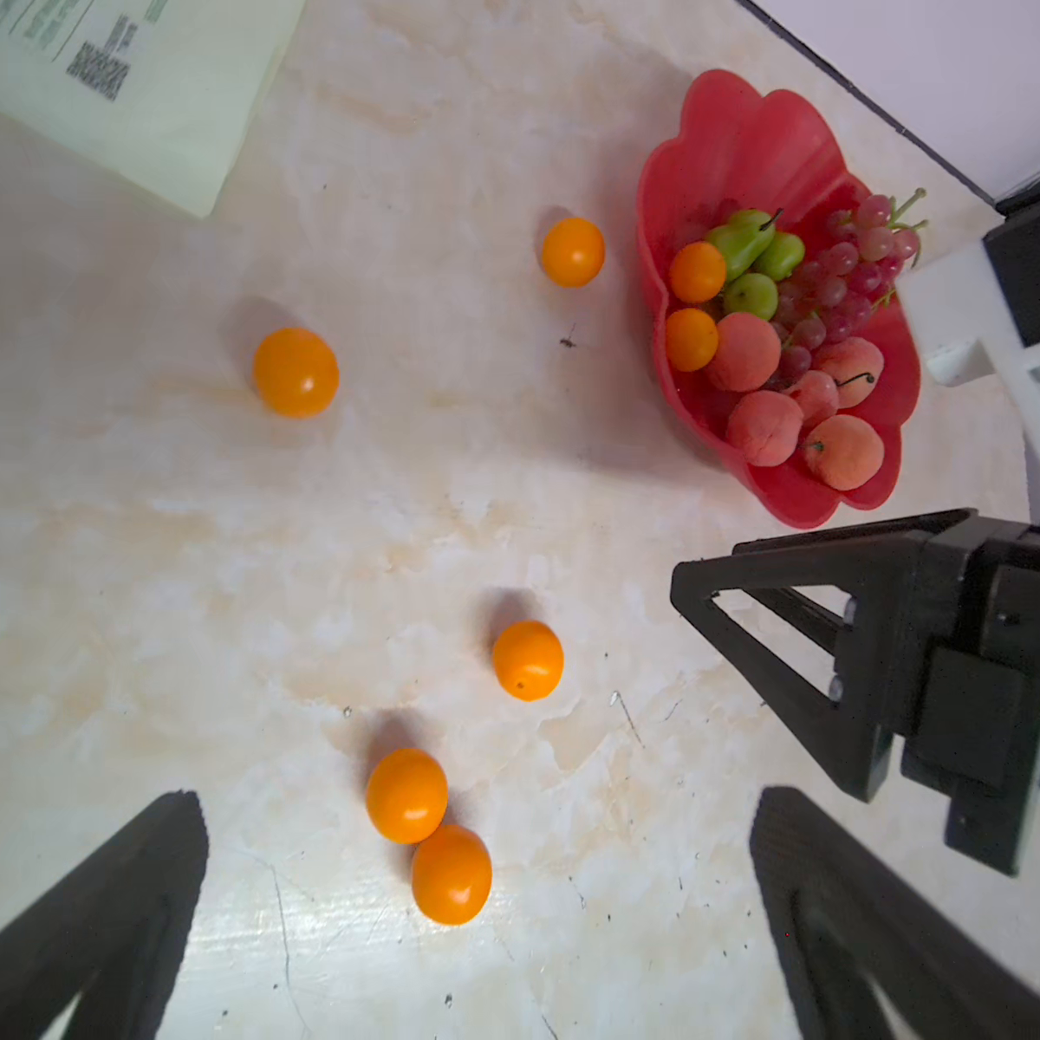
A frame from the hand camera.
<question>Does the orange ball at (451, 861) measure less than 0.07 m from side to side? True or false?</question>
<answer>True.</answer>
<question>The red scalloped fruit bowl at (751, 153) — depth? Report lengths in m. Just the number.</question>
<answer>0.367</answer>
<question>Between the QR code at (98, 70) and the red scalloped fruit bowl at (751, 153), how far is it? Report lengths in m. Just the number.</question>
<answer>0.354</answer>
